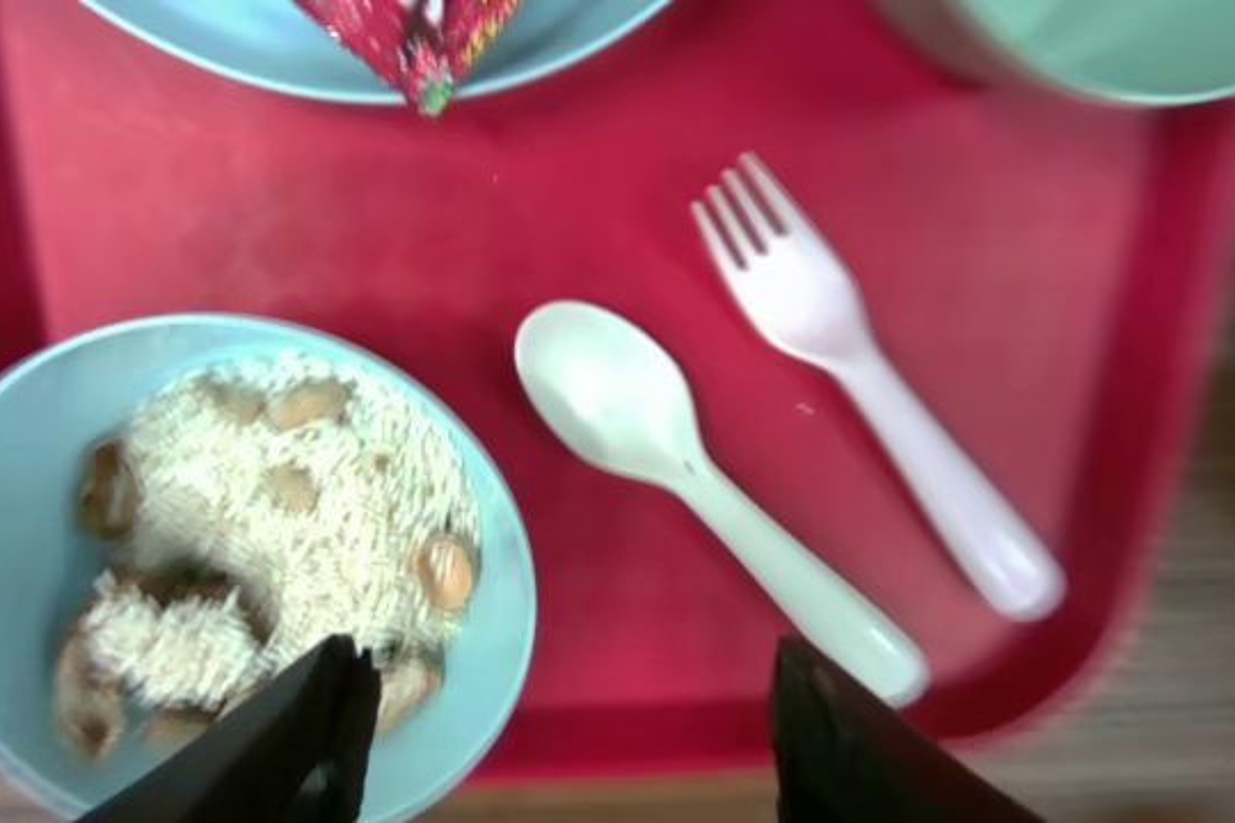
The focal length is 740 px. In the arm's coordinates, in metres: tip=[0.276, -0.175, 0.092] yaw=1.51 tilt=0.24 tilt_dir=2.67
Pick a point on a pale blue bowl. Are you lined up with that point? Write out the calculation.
Pale blue bowl: pixel (1, 561)
Where the gripper would land: (532, 453)
Offset right in the picture ≈ -0.110 m
Offset up in the picture ≈ -0.011 m
Picture right, in the arm's axes = (cos(yaw), sin(yaw)) = (cos(1.51), sin(1.51)) = (0.061, 0.998)
Picture up, in the arm's axes = (-sin(yaw), cos(yaw)) = (-0.998, 0.061)
Move = offset right × picture right + offset up × picture up = -0.110 × (0.061, 0.998) + (-0.011) × (-0.998, 0.061) = (0.004, -0.110) m
New position = tip + move = (0.276, -0.175) + (0.004, -0.110) = (0.280, -0.285) m
Length of the move = √(0.004² + (-0.110)²) = 0.110 m
Lined up (within 0.02 m)? 0.110 ≥ 0.02, so no
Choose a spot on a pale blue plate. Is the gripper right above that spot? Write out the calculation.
Pale blue plate: pixel (248, 37)
Where the gripper would land: (532, 453)
Offset right in the picture ≈ -0.059 m
Offset up in the picture ≈ 0.095 m
Picture right, in the arm's axes = (cos(yaw), sin(yaw)) = (cos(1.51), sin(1.51)) = (0.061, 0.998)
Picture up, in the arm's axes = (-sin(yaw), cos(yaw)) = (-0.998, 0.061)
Move = offset right × picture right + offset up × picture up = -0.059 × (0.061, 0.998) + 0.095 × (-0.998, 0.061) = (-0.098, -0.053) m
New position = tip + move = (0.276, -0.175) + (-0.098, -0.053) = (0.178, -0.228) m
Length of the move = √((-0.098)² + (-0.053)²) = 0.111 m
Lined up (within 0.02 m)? 0.111 ≥ 0.02, so no
